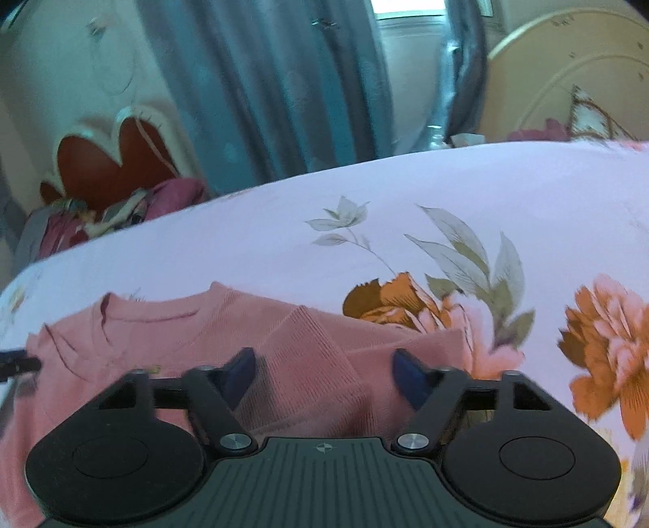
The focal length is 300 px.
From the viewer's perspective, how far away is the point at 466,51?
0.693 metres

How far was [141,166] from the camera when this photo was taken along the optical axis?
1.234 metres

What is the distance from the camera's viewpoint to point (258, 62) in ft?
2.841

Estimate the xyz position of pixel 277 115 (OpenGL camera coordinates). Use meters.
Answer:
(-0.169, 0.622, -1.016)

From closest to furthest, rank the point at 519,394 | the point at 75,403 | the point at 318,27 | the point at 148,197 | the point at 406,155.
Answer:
1. the point at 519,394
2. the point at 75,403
3. the point at 406,155
4. the point at 318,27
5. the point at 148,197

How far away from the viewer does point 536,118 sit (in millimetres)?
823

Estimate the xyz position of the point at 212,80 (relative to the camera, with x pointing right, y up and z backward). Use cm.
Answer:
(-41.0, 74.7, -90.2)

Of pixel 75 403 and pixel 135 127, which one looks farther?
pixel 135 127

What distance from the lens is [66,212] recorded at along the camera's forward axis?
1233 millimetres

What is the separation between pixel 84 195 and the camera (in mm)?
1367

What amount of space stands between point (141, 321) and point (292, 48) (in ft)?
3.308

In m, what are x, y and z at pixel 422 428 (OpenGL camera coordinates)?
(0.023, -0.034, -0.062)

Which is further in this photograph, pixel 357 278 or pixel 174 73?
pixel 174 73

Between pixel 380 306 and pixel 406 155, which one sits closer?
pixel 380 306

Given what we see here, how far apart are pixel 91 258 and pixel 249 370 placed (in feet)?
1.563

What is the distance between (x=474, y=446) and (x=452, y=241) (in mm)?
190

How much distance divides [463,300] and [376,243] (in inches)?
3.30

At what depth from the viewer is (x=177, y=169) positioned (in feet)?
4.139

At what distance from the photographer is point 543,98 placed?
0.757 m

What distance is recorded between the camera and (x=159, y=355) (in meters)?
0.212

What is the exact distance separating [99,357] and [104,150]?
5.006ft

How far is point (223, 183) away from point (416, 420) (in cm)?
132.4

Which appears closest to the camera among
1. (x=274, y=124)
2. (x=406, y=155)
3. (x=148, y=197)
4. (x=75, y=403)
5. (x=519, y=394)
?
(x=519, y=394)
